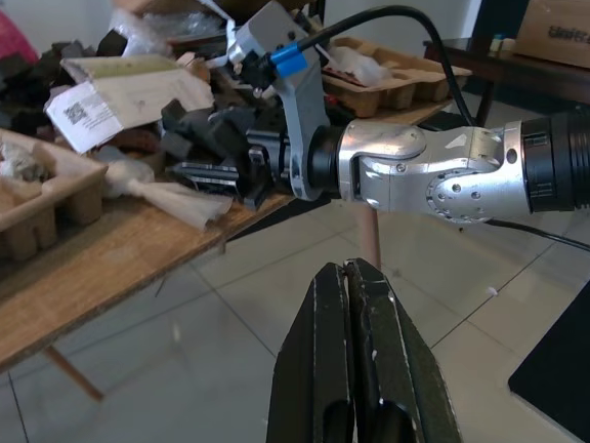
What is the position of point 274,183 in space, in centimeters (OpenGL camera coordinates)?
(-1.6, 3.2, -33.6)

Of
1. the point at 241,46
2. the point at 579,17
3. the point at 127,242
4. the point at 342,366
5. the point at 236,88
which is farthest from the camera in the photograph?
the point at 579,17

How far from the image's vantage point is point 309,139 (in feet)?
0.979

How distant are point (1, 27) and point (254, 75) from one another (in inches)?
16.78

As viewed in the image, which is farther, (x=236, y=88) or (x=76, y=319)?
(x=236, y=88)

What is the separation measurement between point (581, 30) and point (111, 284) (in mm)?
1266

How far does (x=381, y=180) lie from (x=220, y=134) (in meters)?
0.137

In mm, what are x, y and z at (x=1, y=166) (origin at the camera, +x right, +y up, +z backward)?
(-247, 46, -349)

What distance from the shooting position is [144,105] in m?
0.406

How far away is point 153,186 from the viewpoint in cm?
37.5

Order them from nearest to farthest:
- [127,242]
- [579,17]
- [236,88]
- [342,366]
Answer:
[342,366], [127,242], [236,88], [579,17]

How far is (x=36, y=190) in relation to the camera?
1.113ft

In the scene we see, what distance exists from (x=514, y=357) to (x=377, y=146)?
116.4cm

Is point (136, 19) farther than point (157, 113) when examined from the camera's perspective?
Yes

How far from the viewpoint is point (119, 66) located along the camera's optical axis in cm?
42.2

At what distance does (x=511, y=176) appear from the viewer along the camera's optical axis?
0.809ft

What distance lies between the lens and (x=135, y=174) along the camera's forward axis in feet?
1.251

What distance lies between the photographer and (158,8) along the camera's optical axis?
0.530 m

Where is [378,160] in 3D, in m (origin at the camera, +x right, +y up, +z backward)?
(0.058, 0.042, -0.282)

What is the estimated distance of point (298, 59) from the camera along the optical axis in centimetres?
24.9

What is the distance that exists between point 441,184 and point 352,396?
223 millimetres

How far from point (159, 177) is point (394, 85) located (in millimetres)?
413
